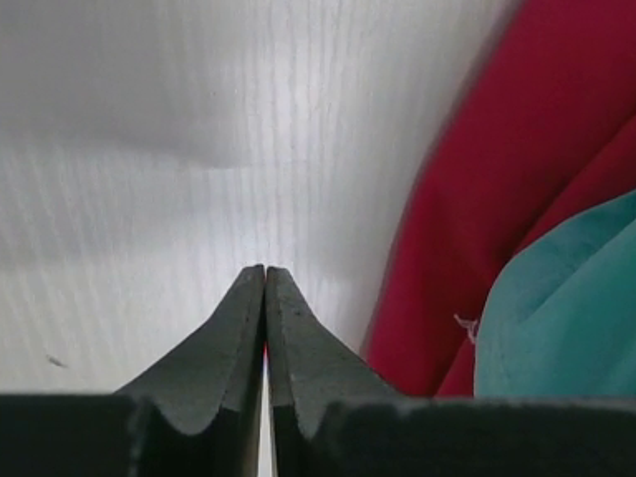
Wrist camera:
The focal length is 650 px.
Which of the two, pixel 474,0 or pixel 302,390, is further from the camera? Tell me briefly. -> Farther: pixel 474,0
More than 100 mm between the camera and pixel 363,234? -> Yes.
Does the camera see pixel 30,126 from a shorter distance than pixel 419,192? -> Yes.
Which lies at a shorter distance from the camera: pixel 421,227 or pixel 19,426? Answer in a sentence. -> Pixel 19,426 is nearer the lens.
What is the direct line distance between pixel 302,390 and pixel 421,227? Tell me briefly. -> About 114 mm, straight-line.
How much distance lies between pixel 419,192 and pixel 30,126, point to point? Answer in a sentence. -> I get 104 mm.
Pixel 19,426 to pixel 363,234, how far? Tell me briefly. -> Straight line: 163 mm.
